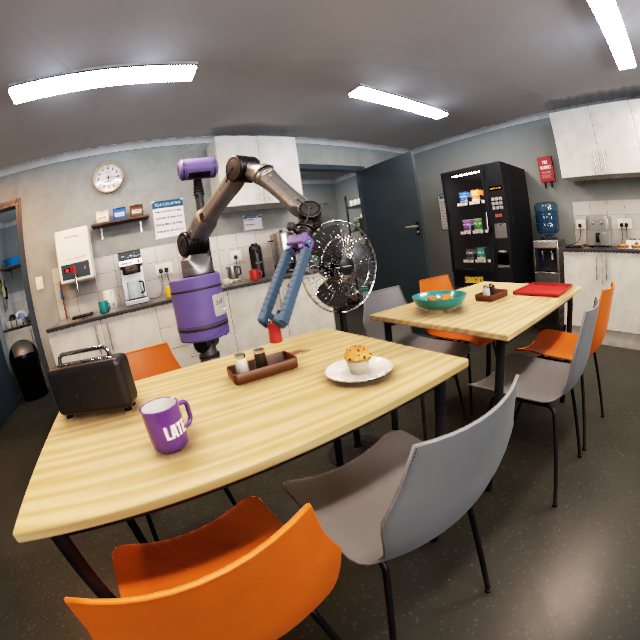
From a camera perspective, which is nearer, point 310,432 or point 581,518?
point 310,432

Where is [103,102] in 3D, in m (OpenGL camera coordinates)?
(-1.513, 1.520, -1.618)

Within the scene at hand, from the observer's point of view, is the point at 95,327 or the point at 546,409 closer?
the point at 546,409

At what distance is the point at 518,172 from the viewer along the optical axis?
2936 mm

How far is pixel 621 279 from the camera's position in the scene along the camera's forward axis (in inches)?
80.48

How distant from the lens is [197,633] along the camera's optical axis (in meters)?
0.24

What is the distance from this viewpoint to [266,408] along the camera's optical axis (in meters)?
0.74

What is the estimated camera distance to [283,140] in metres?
2.99

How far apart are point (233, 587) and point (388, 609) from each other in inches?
21.90

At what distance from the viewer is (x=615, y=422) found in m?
1.31

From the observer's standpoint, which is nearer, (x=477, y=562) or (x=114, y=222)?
(x=477, y=562)

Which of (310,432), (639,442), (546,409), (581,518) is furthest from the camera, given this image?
(546,409)

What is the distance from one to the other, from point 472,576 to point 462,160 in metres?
4.36

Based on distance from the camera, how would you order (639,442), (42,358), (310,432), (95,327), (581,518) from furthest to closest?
(42,358) > (95,327) > (639,442) > (581,518) > (310,432)

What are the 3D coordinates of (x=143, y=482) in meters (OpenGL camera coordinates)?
(-0.309, -0.285, -0.476)

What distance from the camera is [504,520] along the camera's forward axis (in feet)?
3.28

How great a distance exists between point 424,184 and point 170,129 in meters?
3.45

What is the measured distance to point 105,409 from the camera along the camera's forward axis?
75.8 cm

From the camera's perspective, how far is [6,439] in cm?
194.4

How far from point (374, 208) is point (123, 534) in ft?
12.87

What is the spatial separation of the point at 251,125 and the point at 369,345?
2733 millimetres

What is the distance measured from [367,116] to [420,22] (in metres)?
1.63

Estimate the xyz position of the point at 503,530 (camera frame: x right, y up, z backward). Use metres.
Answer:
(0.701, -0.804, -0.954)
